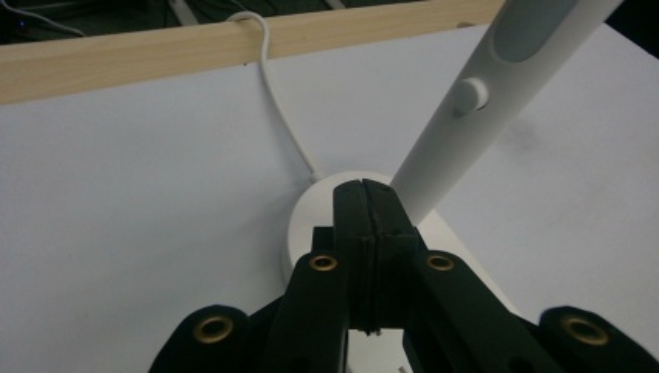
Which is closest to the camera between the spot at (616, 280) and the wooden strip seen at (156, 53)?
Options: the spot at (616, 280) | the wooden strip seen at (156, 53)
the spot at (616, 280)
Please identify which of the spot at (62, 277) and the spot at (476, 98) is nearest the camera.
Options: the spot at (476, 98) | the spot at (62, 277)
the spot at (476, 98)
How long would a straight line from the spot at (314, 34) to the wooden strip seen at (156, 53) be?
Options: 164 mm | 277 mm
164 mm
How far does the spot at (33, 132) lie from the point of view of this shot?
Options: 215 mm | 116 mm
215 mm
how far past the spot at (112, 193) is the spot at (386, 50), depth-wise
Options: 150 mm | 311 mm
150 mm
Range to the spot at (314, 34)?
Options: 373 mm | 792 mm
373 mm
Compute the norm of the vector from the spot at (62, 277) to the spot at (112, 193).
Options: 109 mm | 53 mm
53 mm
